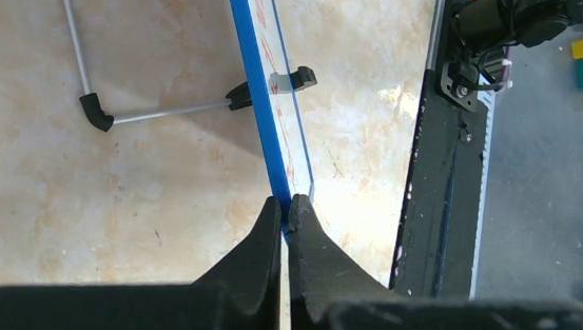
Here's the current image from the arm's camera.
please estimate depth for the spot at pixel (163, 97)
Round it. approximately 32 centimetres
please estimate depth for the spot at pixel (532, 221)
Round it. approximately 60 centimetres
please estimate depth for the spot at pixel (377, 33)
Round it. approximately 47 centimetres
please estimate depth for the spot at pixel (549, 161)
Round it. approximately 66 centimetres
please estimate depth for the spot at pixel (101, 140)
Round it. approximately 29 centimetres
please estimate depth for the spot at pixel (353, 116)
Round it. approximately 43 centimetres
